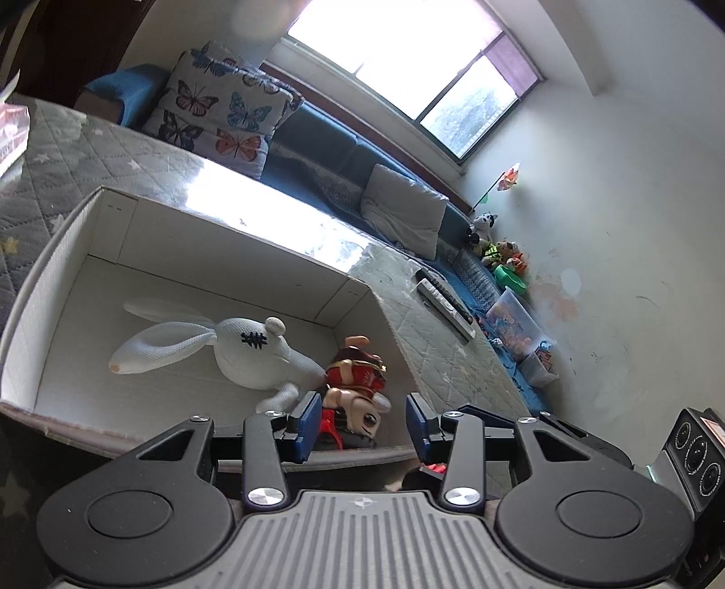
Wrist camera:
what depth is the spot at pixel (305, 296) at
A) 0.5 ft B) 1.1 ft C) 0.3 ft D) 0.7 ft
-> B) 1.1 ft
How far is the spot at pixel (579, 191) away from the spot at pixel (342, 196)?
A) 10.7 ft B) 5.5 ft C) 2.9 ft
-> B) 5.5 ft
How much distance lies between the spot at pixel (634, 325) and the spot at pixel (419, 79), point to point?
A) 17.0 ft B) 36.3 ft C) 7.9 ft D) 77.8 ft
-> C) 7.9 ft
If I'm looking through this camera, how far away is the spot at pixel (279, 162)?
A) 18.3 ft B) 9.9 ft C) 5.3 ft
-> C) 5.3 ft
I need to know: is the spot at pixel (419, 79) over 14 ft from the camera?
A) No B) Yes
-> A) No
